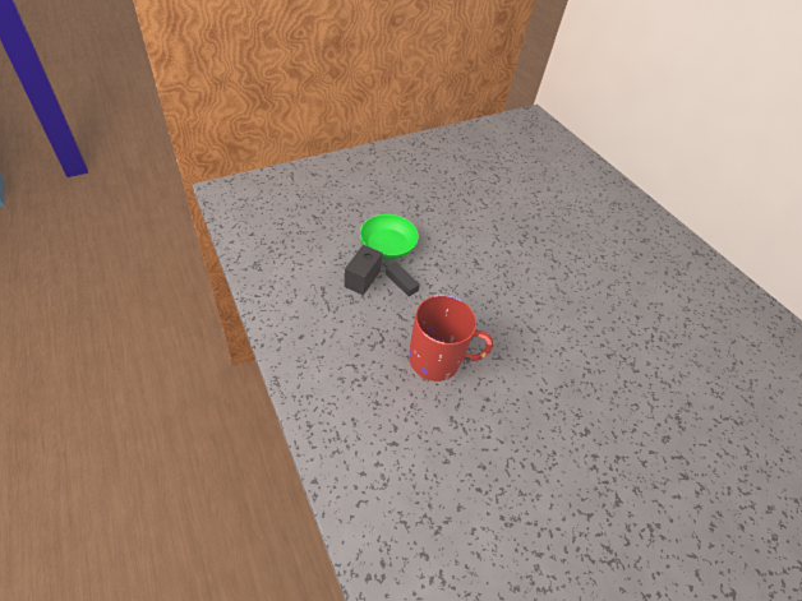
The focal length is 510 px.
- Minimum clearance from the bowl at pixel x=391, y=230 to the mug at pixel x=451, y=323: 160 millimetres
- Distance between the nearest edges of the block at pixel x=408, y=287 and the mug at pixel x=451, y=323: 87 millimetres
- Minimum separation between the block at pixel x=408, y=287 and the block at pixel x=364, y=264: 11 millimetres
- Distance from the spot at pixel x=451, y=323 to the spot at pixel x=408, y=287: 117 millimetres
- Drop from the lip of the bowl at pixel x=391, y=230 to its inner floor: 24 millimetres
